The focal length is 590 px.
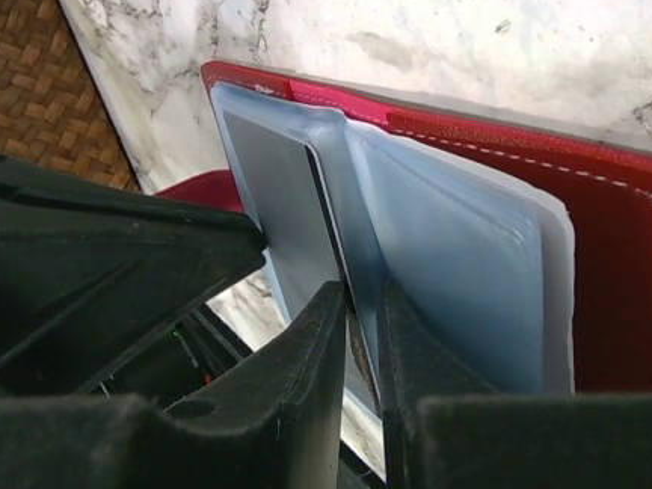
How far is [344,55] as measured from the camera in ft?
0.41

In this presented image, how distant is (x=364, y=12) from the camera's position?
111 millimetres

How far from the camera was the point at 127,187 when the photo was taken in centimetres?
40.9

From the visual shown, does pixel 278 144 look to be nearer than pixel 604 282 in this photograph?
No

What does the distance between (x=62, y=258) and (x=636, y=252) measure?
14.7 centimetres

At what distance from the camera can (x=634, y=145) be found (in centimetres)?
7.4

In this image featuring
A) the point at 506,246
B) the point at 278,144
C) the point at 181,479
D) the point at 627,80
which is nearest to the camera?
the point at 181,479

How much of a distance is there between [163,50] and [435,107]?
15.6 centimetres

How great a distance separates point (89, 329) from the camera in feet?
0.60

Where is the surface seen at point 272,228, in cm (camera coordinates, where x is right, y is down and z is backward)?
(-1.6, -0.5, -18.0)

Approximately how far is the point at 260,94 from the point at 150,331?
8.0cm

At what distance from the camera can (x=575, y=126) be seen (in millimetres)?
81

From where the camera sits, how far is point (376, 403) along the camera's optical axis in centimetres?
17.3

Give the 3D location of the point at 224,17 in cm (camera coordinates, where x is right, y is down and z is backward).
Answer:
(-2.9, -6.4, -16.8)

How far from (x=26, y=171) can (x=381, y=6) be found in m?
0.12

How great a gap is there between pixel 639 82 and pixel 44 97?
370 millimetres

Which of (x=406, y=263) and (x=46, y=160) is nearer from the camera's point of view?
(x=406, y=263)

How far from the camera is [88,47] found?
13.75 inches

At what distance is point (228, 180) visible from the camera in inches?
8.54

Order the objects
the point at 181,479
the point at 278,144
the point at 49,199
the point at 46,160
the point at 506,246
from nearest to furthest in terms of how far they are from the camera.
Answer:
the point at 181,479 < the point at 506,246 < the point at 278,144 < the point at 49,199 < the point at 46,160

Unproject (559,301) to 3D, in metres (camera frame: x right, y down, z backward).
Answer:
(0.036, 0.009, -0.089)

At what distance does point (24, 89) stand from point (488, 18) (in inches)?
13.63

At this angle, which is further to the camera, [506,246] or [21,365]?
[21,365]
